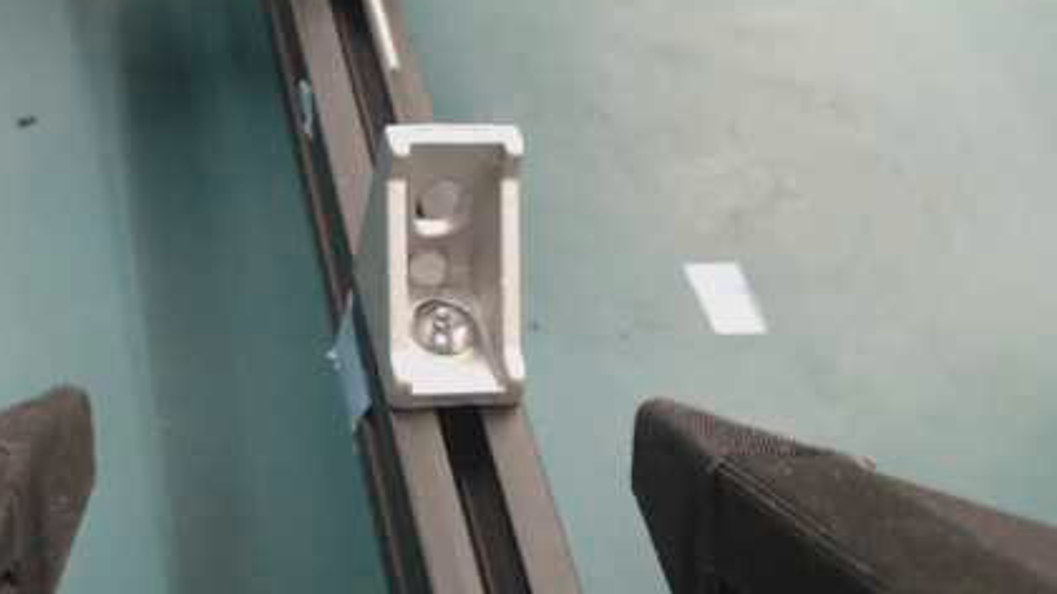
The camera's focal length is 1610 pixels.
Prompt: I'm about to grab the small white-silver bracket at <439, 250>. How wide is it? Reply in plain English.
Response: The physical width of the small white-silver bracket at <439, 250> comes out to 0.9 in.

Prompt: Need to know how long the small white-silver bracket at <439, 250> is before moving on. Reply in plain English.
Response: Taking its longest dimension, the small white-silver bracket at <439, 250> measures about 1.5 in.

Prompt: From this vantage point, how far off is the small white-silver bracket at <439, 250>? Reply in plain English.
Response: The range from the camera to the small white-silver bracket at <439, 250> is 9.0 in.

